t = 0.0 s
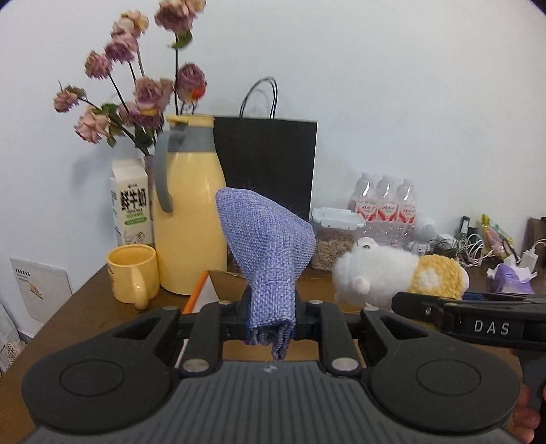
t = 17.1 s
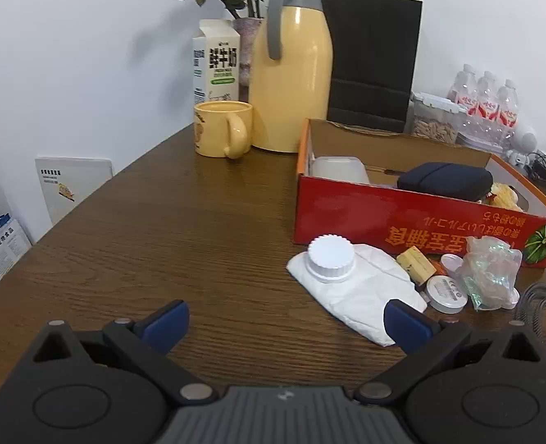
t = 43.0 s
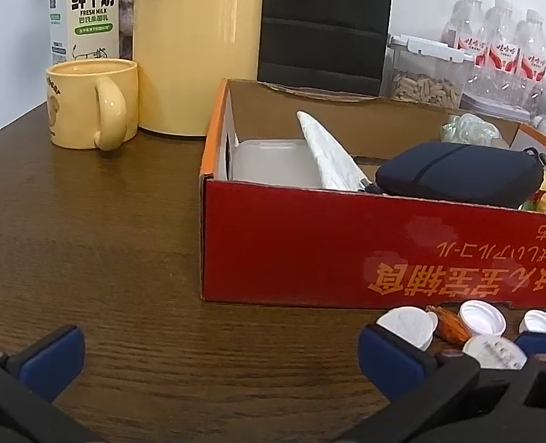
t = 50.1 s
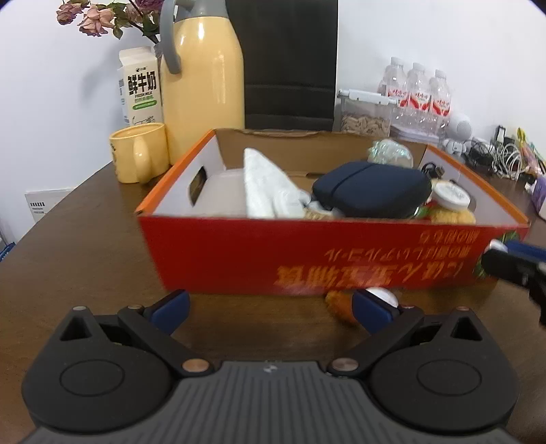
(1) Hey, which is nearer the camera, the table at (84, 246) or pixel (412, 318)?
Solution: pixel (412, 318)
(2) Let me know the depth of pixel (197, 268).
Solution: 0.16 m
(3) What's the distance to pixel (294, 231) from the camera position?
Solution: 0.14 m
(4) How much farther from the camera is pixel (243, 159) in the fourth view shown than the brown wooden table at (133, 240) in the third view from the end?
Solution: 0.07 m
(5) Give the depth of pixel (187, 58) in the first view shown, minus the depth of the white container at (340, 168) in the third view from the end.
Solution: 0.18 m
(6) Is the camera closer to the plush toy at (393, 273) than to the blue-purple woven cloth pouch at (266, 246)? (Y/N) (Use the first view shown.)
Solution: N
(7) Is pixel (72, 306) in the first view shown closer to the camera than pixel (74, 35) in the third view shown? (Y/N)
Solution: Y
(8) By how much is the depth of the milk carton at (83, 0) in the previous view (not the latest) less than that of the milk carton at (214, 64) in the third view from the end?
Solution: 0.09 m
